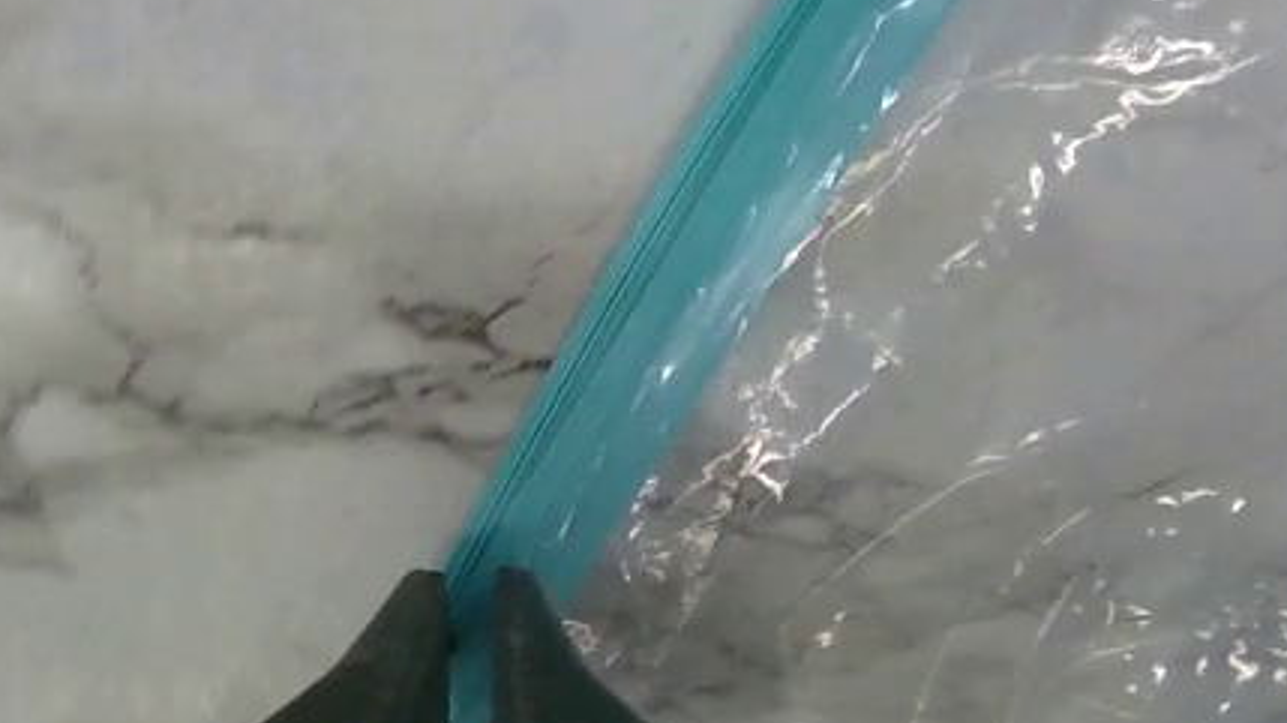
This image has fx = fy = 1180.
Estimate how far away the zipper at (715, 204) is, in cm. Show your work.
Physical size: about 1.8 cm
Endpoints: (668, 174), (792, 253)
Size in pixels = sqrt((792 - 668)^2 + (253 - 174)^2) = 147 px
Distance = focal length * physical size / size in pixels = 1180 * 1.8 / 147 = 14.4 cm
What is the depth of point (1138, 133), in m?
0.14
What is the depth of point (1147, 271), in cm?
14.4
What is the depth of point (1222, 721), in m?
0.16
